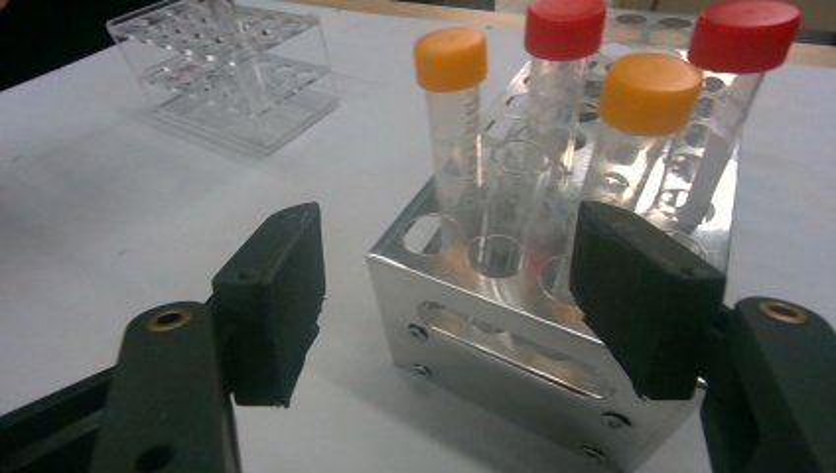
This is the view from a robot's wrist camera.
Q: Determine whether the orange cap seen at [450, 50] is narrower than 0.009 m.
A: No
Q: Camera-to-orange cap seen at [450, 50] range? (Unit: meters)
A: 0.115 m, roughly.
